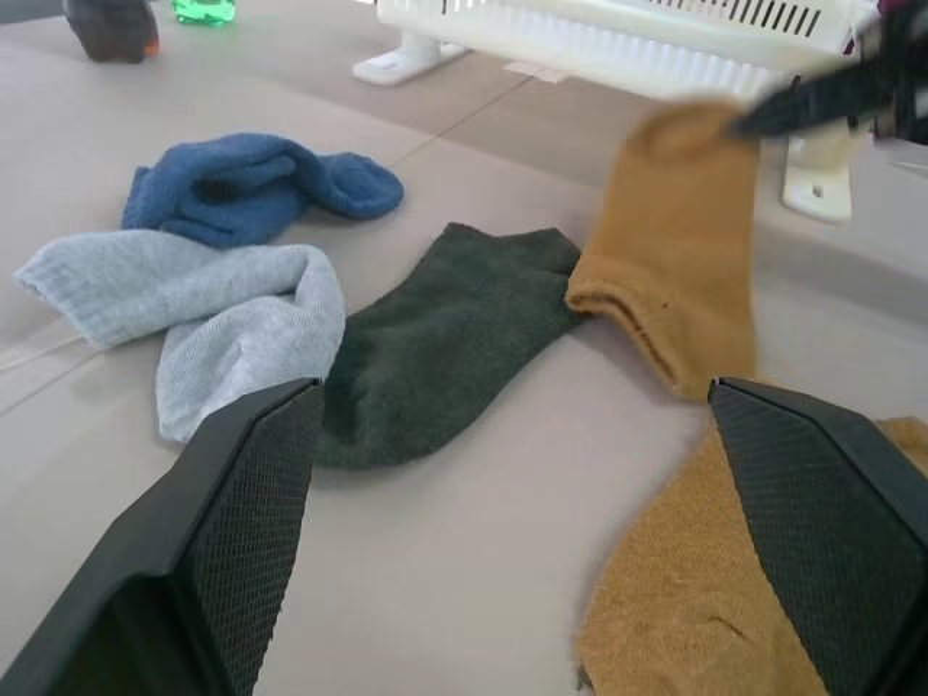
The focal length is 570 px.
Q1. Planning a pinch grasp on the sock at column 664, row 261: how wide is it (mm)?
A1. 82 mm

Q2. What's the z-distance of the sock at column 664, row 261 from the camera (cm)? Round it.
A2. 28 cm

